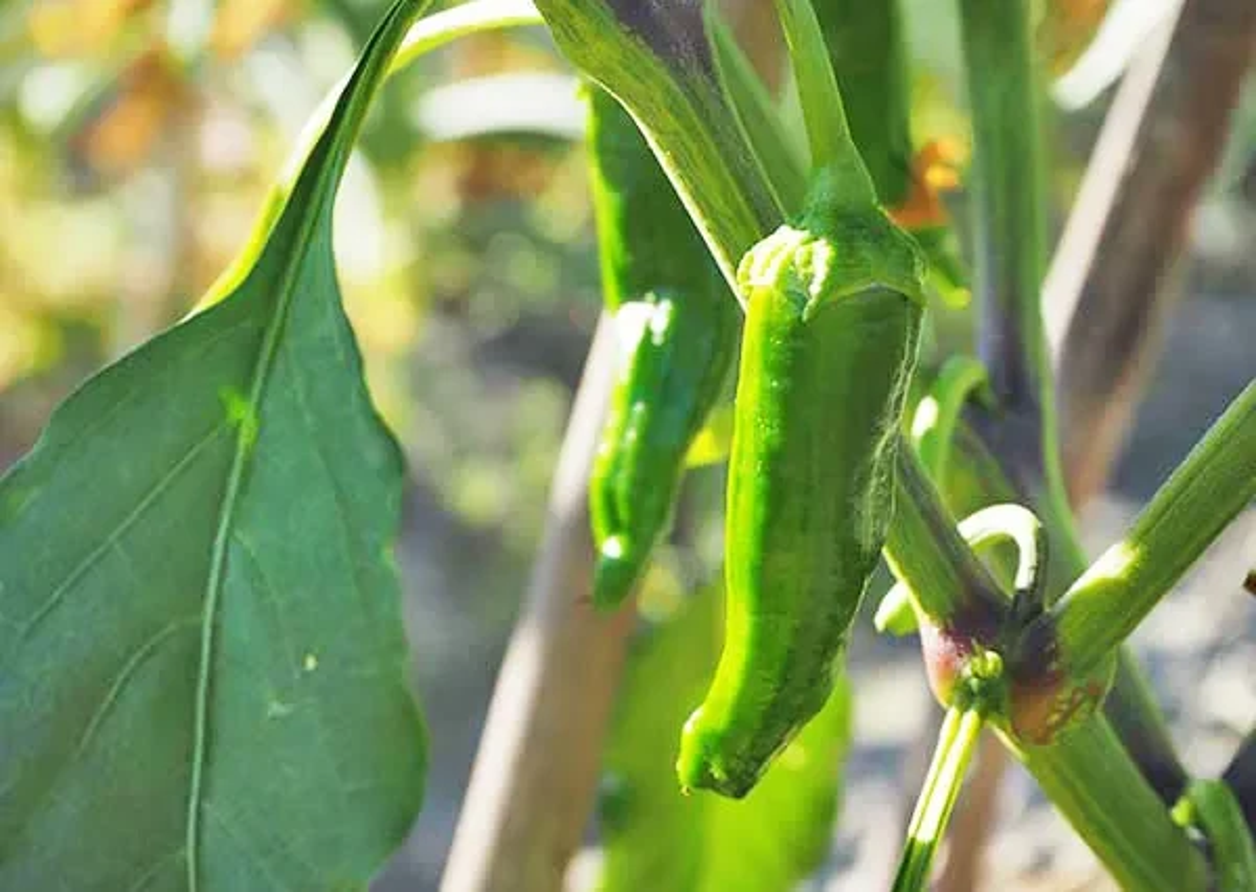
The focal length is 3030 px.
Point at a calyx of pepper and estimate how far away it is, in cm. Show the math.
Position in the image: (836, 248)
Opposite edges: (742, 260), (909, 237)
Size in pixels = √((909 - 742)² + (260 - 237)²) = 169 px
True size ≈ 1.9 cm
Depth = focal length × true size / size in pixels = 3030 × 1.9 / 169 = 34.1 cm
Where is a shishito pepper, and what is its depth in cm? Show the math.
Position in the image: (809, 472)
Opposite edges: (746, 792), (859, 164)
Size in pixels = √((859 - 746)² + (792 - 164)²) = 638 px
True size ≈ 7.3 cm
Depth = focal length × true size / size in pixels = 3030 × 7.3 / 638 = 34.7 cm
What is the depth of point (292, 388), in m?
0.453
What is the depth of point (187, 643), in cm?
43.7
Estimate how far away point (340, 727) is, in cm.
43.2
